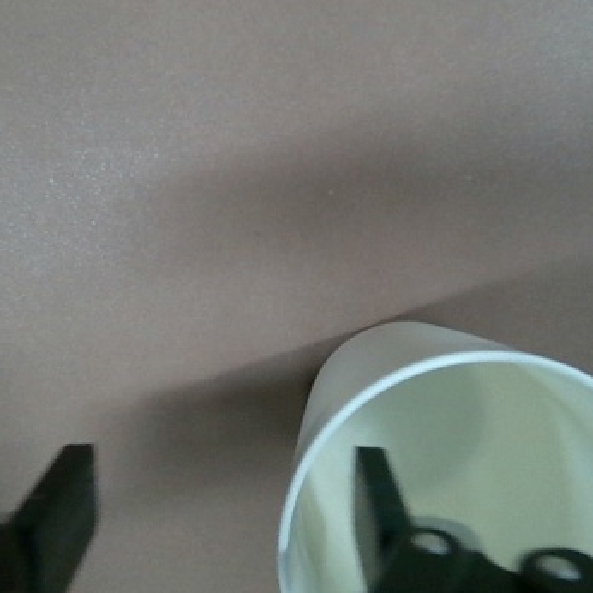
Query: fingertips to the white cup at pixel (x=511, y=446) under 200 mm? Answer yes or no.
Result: Yes
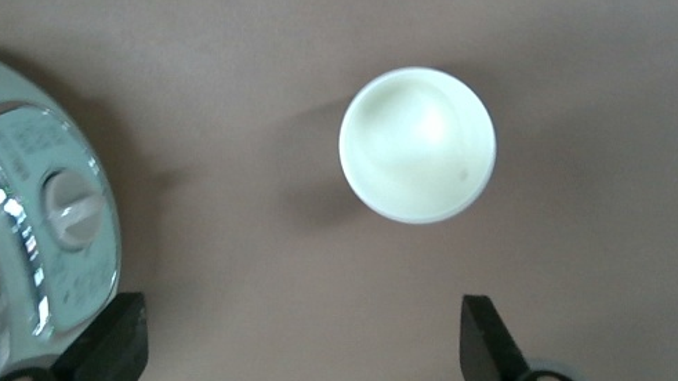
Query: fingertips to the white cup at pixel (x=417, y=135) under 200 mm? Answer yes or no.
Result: Yes
